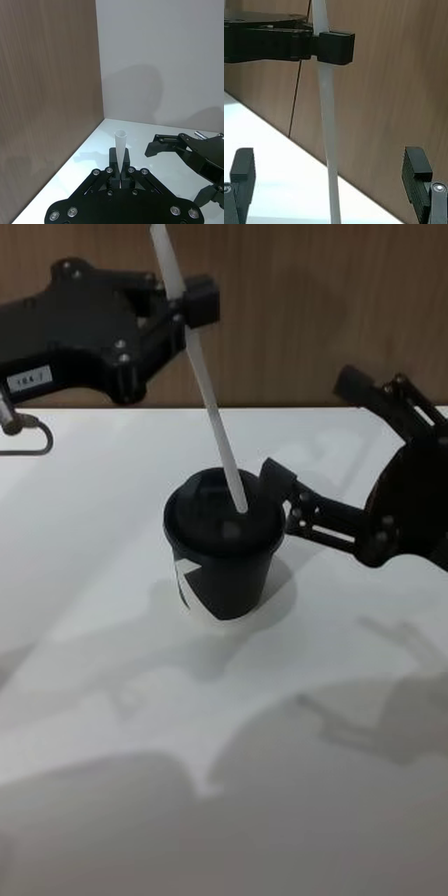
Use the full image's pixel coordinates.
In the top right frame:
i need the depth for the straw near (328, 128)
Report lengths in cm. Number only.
24.2
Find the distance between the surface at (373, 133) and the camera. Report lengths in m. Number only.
0.589
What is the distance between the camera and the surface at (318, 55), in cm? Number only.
21.4
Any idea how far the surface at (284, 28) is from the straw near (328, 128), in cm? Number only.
7.2
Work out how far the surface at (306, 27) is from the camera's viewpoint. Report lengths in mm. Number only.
236
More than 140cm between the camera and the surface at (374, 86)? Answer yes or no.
No.
